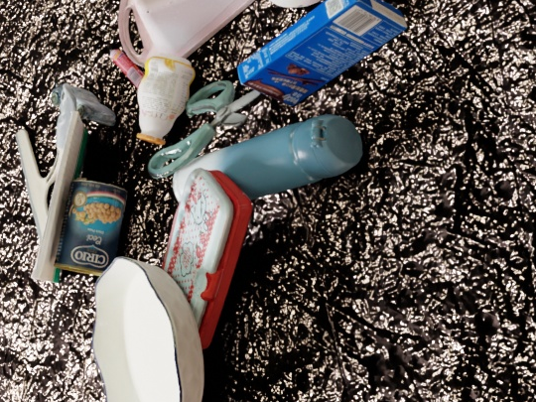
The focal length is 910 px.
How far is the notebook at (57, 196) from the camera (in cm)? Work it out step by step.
Edges: (77, 111), (42, 282)
Actual size across the view ≈ 22.6 cm
Size in the image = sqrt((77 - 42)^2 + (282 - 111)^2) = 175 px
Depth = focal length * actual size / size in the image = 910 * 22.6 / 175 = 117.5 cm
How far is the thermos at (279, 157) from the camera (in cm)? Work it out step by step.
Edges: (173, 193), (360, 136)
Actual size across the view ≈ 20.4 cm
Size in the image = sqrt((360 - 173)^2 + (193 - 136)^2) = 195 px
Depth = focal length * actual size / size in the image = 910 * 20.4 / 195 = 95.2 cm
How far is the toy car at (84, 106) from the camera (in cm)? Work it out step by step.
Edges: (52, 99), (114, 113)
Actual size across the view ≈ 8.8 cm
Size in the image = sqrt((114 - 52)^2 + (113 - 99)^2) = 64 px
Depth = focal length * actual size / size in the image = 910 * 8.8 / 64 = 125.1 cm
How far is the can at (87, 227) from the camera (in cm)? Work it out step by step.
Edges: (101, 182), (83, 273)
Actual size across the view ≈ 11.6 cm
Size in the image = sqrt((101 - 83)^2 + (273 - 182)^2) = 93 px
Depth = focal length * actual size / size in the image = 910 * 11.6 / 93 = 113.5 cm
